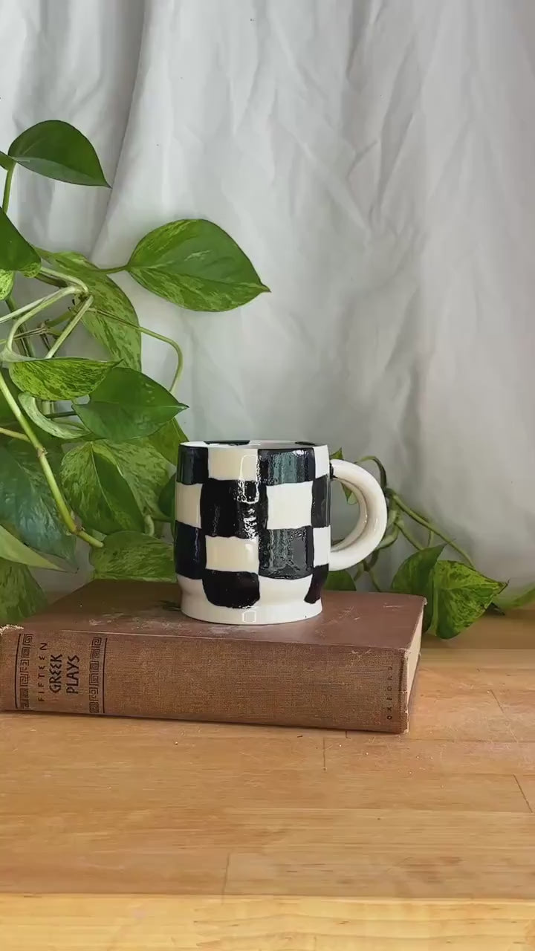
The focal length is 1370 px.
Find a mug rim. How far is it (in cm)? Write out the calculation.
Pixel: (254, 443)
Endpoints: (180, 443), (327, 447)
Apparent size = sqrt((327 - 180)**2 + (447 - 443)**2) = 147 px
True size ~ 8.7 cm
Distance from the camera = focal length * true size / apparent size = 1370 * 8.7 / 147 = 81.1 cm
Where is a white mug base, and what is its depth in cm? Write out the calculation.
Pixel: (249, 612)
Endpoints: (181, 610), (320, 614)
Apparent size = sqrt((320 - 181)**2 + (614 - 610)**2) = 139 px
True size ~ 7.6 cm
Distance from the camera = focal length * true size / apparent size = 1370 * 7.6 / 139 = 74.9 cm
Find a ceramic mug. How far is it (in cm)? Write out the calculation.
Pixel: (264, 529)
Endpoints: (176, 563), (378, 485)
Apparent size = sqrt((378 - 176)**2 + (563 - 485)**2) = 217 px
True size ~ 11.7 cm
Distance from the camera = focal length * true size / apparent size = 1370 * 11.7 / 217 = 73.9 cm
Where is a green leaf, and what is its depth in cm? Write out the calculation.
Pixel: (195, 267)
Endpoints: (134, 248), (267, 288)
Apparent size = sqrt((267 - 134)**2 + (288 - 248)**2) = 139 px
True size ~ 8.8 cm
Distance from the camera = focal length * true size / apparent size = 1370 * 8.8 / 139 = 86.7 cm
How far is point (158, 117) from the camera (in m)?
0.881
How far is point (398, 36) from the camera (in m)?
0.868
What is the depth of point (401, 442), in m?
0.911
